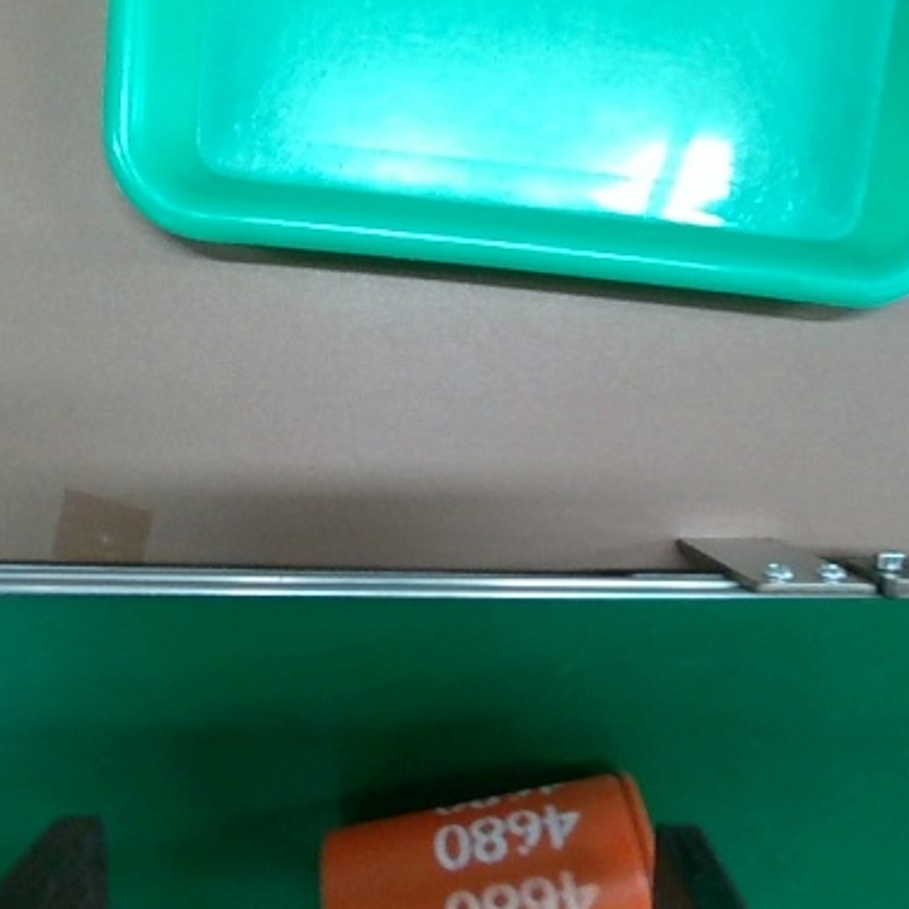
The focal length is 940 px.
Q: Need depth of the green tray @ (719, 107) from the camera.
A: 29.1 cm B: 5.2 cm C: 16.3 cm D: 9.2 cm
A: A
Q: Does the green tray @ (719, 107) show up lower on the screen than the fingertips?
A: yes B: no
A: B
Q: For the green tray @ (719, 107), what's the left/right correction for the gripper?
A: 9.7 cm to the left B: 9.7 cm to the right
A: B
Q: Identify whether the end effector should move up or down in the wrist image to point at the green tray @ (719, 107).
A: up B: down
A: A
